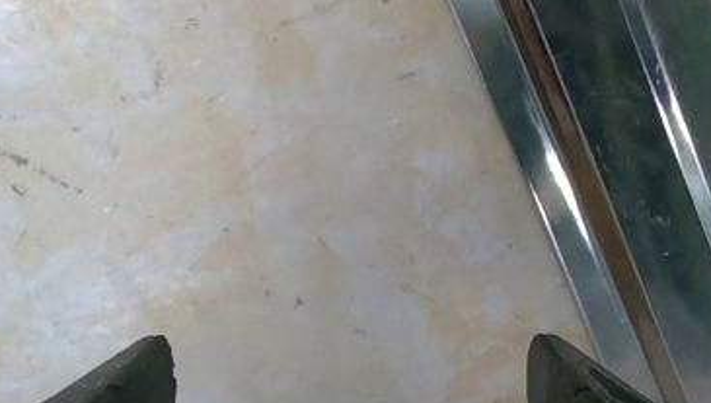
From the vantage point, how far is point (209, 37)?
0.694ft

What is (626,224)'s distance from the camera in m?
0.222

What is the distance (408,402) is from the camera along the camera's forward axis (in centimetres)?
23.3

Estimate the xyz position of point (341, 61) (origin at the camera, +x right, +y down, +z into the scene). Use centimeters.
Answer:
(-0.3, -3.5, 21.3)

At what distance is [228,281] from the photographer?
22.5 centimetres

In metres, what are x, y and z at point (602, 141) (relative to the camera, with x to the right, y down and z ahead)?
(0.064, -0.015, 0.217)

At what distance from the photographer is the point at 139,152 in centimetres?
21.7

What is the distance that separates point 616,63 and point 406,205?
64 millimetres

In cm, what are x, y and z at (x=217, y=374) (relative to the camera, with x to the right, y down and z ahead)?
(-3.8, 4.8, 23.0)

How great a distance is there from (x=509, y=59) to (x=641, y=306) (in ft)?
0.252

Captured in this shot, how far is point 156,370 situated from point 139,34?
0.349ft

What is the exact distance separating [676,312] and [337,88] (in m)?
0.110

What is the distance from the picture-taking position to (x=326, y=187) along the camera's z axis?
0.220 metres

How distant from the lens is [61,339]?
227mm

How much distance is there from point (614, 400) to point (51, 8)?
165 mm

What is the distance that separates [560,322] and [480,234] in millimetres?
34

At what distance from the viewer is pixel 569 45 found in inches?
8.35

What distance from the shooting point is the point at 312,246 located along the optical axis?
0.223 meters
